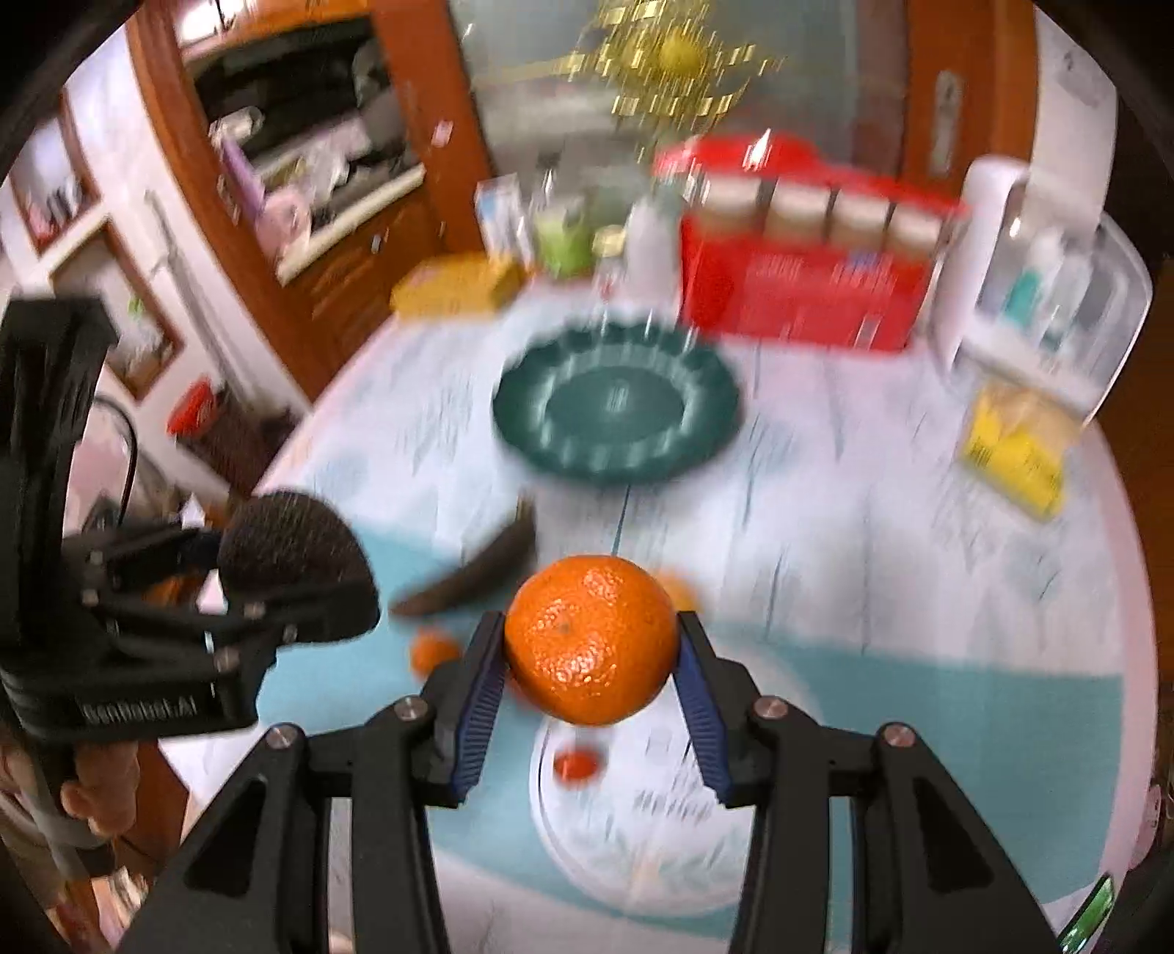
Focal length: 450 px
Query: For my lab report, what is the width of the large orange located at (593, 624)?
Result: 4 centimeters
